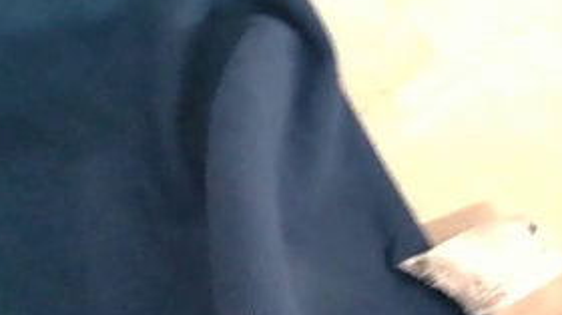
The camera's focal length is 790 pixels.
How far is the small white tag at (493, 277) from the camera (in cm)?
32.3
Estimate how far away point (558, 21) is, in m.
0.398
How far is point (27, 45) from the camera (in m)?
0.252
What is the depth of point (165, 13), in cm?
27.3
